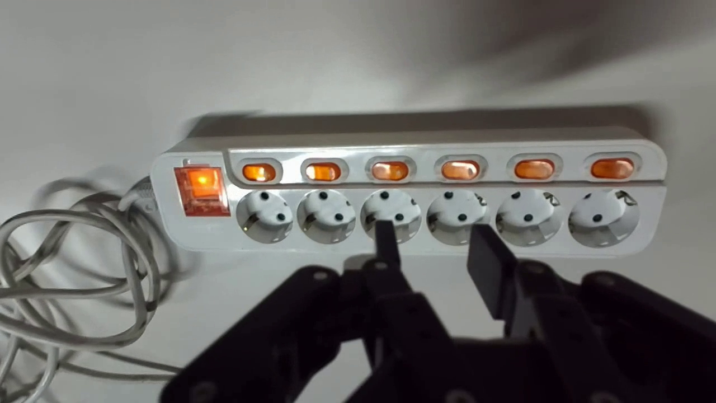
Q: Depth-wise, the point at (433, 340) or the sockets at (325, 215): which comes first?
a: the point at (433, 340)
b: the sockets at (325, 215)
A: a
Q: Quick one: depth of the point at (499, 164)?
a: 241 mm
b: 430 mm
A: a
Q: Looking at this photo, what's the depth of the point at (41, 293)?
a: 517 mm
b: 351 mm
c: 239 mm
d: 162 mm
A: b
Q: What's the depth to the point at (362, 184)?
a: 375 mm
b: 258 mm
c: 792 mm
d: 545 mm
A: b
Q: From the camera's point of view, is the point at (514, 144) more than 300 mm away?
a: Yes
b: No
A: b
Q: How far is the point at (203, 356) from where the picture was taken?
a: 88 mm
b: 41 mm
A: a
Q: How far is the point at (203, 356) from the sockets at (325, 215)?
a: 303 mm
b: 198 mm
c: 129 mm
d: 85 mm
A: b
